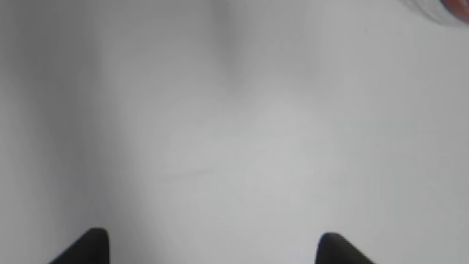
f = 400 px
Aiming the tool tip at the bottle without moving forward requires nine centimetres to the right and seven centimetres up.
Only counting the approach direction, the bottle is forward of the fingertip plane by eight centimetres.
